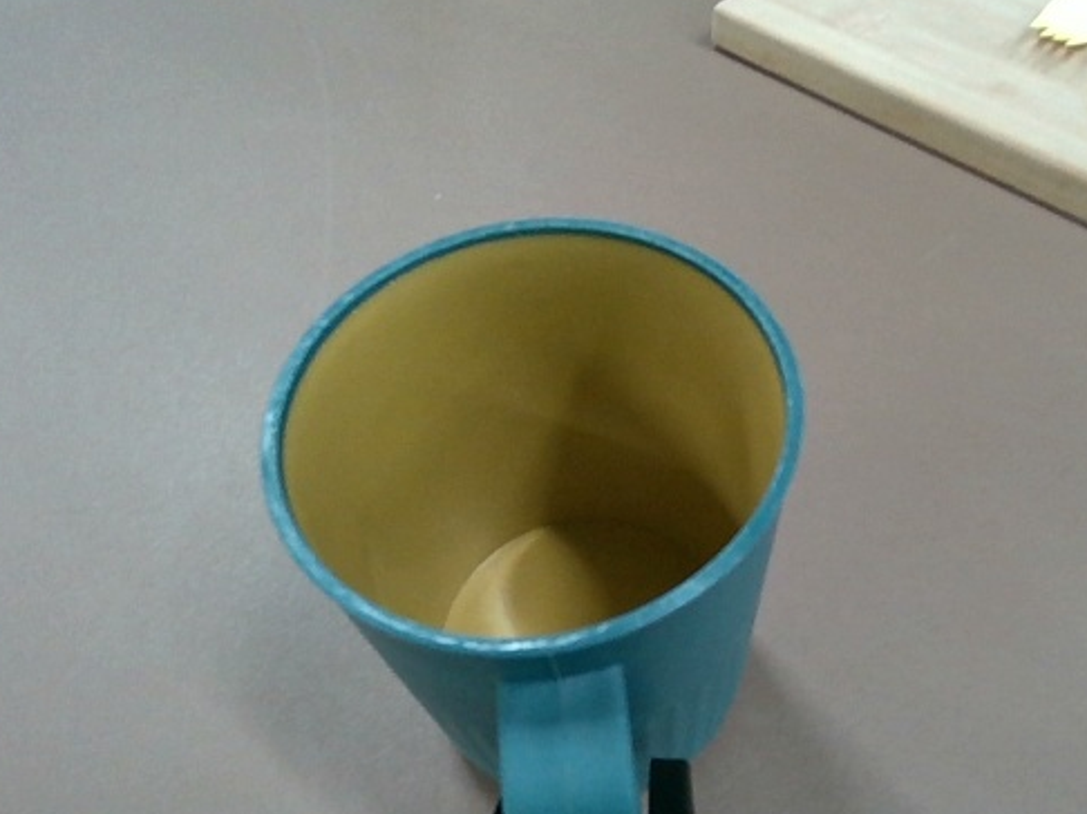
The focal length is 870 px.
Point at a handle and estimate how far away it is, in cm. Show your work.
Pixel: (564, 730)
Edge pixels: (503, 813), (640, 795)
Size in pixels = √((640 − 503)² + (813 − 795)²) = 138 px
Real size ≈ 1.8 cm
Distance from the camera = focal length × real size ÷ size in pixels = 870 × 1.8 ÷ 138 = 11.3 cm
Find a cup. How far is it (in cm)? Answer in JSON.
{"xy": [535, 430], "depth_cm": 19.0}
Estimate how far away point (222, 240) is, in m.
0.30
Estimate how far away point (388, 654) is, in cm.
12.7
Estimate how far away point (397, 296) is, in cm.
14.7
